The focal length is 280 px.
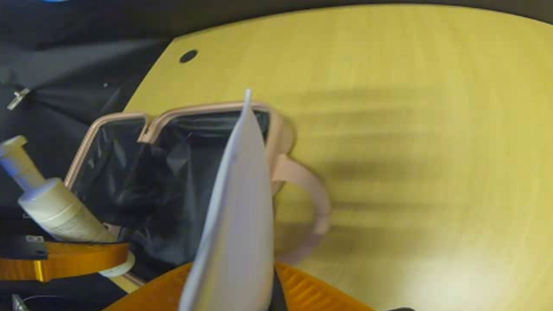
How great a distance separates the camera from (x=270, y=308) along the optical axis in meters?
0.092

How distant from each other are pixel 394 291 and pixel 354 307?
0.603 feet

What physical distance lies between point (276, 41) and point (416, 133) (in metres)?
0.295

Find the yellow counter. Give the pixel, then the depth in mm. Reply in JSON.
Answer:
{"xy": [452, 149], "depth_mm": 256}

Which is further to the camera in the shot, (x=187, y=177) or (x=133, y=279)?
(x=187, y=177)

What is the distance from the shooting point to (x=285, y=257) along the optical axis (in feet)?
0.921

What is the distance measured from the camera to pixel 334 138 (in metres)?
0.324

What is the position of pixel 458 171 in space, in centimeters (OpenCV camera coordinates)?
(19.7, 1.6, 24.5)

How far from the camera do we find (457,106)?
0.268 metres

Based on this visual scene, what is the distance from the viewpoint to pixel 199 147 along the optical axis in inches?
15.27

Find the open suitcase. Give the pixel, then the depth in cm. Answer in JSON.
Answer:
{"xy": [160, 184], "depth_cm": 37.9}

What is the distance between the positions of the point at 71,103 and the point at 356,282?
101.3 centimetres

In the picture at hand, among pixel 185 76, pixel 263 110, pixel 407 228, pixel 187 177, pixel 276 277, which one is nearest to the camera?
pixel 276 277

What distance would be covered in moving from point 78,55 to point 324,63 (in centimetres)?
66.7

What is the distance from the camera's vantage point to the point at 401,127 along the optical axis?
0.958 ft

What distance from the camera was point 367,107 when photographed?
1.054 ft

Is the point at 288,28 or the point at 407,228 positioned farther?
the point at 288,28

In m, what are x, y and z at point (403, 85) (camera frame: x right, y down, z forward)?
(0.163, -0.099, 0.309)

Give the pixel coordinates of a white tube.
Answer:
(63, 210)

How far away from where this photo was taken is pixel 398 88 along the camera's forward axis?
31.0 centimetres
